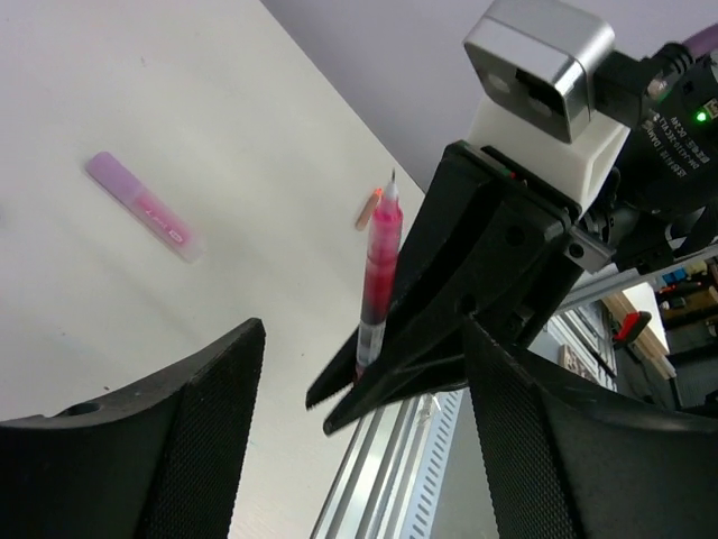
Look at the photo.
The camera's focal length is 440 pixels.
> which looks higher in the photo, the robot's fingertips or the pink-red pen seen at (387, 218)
The pink-red pen seen at (387, 218)
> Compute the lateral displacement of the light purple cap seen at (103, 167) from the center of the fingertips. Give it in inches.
Left by 8.6 inches
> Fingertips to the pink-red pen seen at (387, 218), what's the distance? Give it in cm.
4.2 centimetres
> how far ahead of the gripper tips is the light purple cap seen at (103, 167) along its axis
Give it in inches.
8.7 inches
